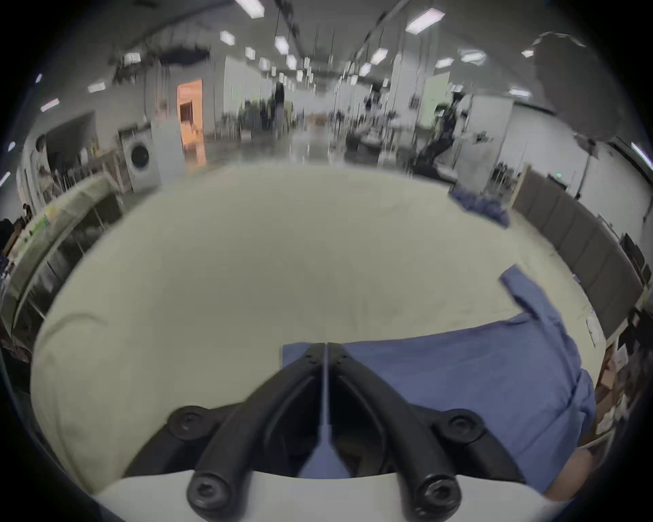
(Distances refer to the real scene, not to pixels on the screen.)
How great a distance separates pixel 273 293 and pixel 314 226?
18.0 centimetres

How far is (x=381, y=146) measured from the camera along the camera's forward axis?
11.279 feet

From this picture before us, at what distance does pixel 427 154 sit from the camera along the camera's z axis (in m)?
2.13

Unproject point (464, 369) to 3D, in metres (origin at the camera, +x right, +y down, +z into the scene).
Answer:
(0.147, 0.115, 0.152)

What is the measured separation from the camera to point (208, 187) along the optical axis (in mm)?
514

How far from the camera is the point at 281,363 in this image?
174mm

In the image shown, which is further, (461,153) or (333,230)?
(461,153)

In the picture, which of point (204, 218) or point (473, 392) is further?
point (204, 218)

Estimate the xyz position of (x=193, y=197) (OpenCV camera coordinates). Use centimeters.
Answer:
(-38.9, -18.8, 45.8)

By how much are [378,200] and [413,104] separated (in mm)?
6131

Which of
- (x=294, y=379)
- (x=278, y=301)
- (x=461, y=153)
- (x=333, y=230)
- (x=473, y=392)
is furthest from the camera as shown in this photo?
(x=461, y=153)

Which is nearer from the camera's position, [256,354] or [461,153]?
[256,354]

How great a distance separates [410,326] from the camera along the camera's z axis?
0.730 feet

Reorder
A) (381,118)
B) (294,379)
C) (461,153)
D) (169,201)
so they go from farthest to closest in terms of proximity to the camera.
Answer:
(381,118) > (461,153) > (169,201) > (294,379)

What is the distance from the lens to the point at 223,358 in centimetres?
16.7

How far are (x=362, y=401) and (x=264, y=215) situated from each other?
396mm

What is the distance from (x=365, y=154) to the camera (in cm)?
349.4

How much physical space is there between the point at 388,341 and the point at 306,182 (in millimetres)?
520

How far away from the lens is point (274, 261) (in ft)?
0.95

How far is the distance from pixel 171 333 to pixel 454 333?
0.36m

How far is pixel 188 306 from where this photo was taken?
207 millimetres

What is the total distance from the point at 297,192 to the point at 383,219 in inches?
9.62

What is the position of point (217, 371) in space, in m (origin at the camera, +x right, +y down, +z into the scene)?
(-0.110, 0.111, 0.156)
